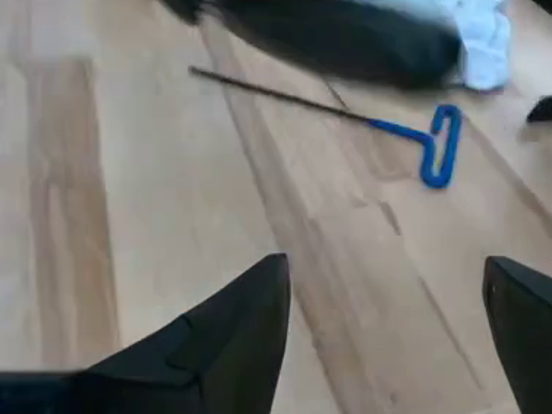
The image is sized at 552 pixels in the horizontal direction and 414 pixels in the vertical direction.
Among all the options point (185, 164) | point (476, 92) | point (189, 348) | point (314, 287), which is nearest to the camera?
point (189, 348)

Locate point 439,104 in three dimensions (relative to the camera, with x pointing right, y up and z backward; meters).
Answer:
(0.109, 0.068, -0.301)

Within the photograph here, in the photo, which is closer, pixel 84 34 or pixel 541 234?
pixel 541 234

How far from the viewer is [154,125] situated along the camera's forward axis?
27.0 cm

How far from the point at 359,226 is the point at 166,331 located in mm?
169

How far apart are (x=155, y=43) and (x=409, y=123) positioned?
0.573 ft

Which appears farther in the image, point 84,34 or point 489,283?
point 84,34

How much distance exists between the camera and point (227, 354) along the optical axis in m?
0.067

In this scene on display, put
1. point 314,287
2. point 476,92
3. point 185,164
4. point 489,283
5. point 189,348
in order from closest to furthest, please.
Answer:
point 189,348
point 489,283
point 314,287
point 185,164
point 476,92

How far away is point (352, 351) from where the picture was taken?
187 millimetres

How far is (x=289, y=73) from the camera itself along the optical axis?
1.033 ft

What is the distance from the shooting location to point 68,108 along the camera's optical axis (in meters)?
0.273

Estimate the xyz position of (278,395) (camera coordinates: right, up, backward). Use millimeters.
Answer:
(2, -69, -175)

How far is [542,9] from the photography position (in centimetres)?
42.8

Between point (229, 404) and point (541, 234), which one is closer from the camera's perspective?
point (229, 404)

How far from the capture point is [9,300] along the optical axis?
0.196 metres

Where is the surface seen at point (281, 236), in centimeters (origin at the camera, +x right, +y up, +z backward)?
(0.3, -1.4, -22.3)

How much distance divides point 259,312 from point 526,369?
0.050m

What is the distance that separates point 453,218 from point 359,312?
0.079 meters

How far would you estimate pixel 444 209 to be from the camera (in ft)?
0.790

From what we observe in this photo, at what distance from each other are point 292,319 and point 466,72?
22.6 centimetres

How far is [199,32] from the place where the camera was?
1.108ft

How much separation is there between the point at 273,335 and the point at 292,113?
21.3 centimetres
